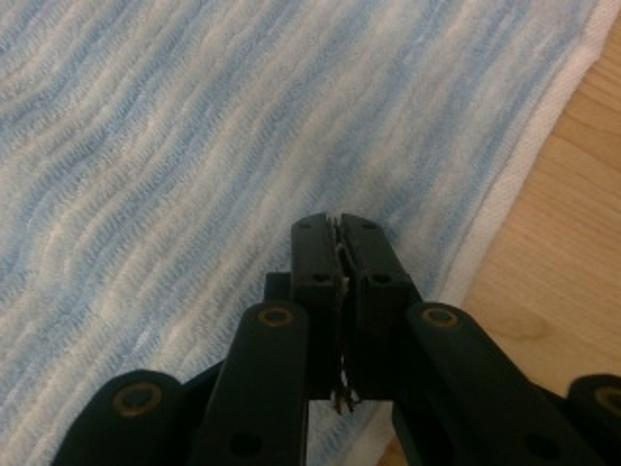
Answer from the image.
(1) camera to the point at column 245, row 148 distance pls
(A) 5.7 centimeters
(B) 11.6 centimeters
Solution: B
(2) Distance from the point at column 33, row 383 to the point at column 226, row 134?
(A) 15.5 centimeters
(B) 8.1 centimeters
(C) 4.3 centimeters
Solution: B
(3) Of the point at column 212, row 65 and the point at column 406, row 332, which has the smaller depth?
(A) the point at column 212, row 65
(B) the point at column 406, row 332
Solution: B
